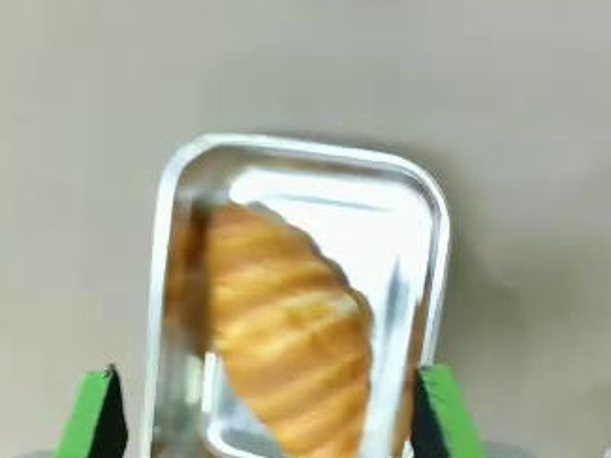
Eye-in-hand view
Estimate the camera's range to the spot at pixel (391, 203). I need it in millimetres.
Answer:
325
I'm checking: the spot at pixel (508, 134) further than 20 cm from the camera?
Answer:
yes
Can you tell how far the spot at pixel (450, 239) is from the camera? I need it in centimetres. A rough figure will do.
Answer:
32
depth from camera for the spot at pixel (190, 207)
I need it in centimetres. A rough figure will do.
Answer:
32
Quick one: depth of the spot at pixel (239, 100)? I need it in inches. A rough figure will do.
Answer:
13
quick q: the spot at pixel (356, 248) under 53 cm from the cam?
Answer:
yes
